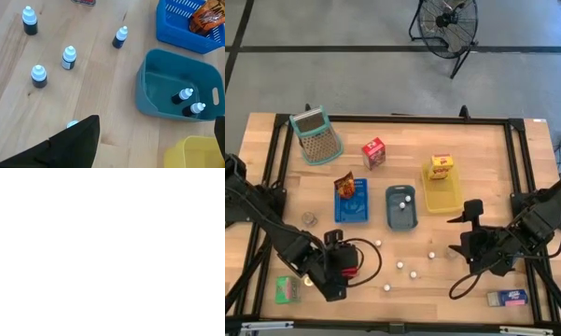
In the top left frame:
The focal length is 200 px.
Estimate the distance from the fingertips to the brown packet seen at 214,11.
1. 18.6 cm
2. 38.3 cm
2
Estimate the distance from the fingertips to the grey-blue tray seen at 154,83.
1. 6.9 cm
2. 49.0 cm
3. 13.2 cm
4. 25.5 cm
4
